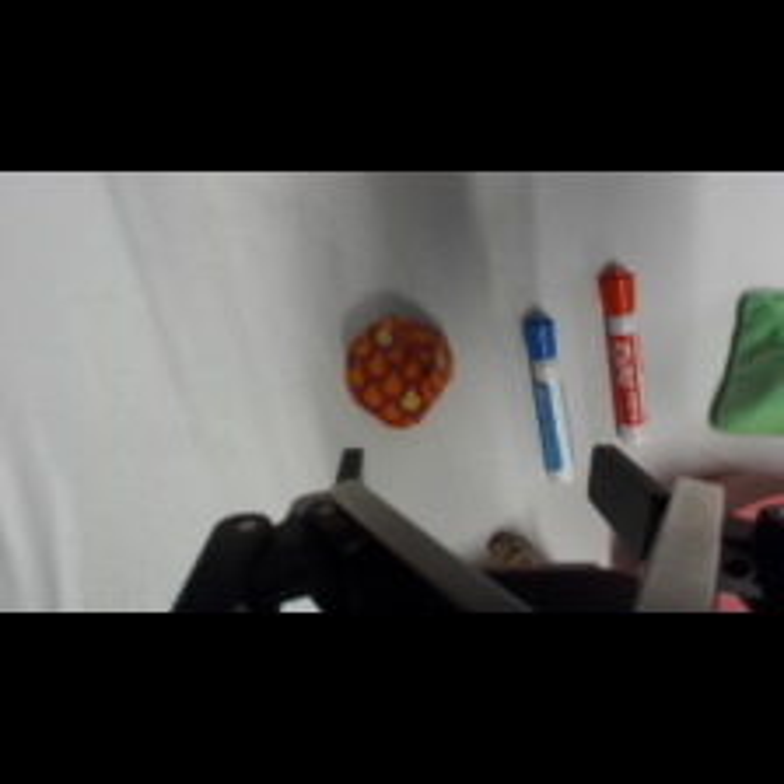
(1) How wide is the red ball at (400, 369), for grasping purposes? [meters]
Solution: ~0.060 m.
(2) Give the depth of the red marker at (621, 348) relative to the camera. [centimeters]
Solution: ~27.8 cm.
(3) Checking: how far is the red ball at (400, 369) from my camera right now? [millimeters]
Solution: ~246 mm.
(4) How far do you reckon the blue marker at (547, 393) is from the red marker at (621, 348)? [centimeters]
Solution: ~5.5 cm.
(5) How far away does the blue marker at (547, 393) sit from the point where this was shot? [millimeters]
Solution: ~288 mm.
